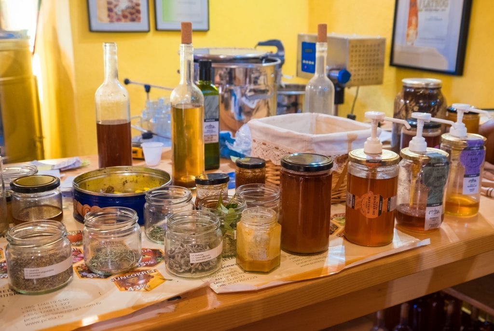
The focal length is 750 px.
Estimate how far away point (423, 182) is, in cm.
135.4
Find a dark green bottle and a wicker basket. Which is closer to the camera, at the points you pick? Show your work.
Dark green bottle: at (210, 116), depth: about 168.4 cm
Wicker basket: at (308, 141), depth: about 139.1 cm
Compare the depths: 139.1 < 168.4
Closer to the camera: wicker basket
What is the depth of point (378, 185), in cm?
128.3
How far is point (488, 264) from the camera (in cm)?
144.5
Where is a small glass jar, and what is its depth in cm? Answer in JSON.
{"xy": [305, 202], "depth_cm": 125.7}
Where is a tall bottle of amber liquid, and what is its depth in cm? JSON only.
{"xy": [186, 119], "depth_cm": 152.9}
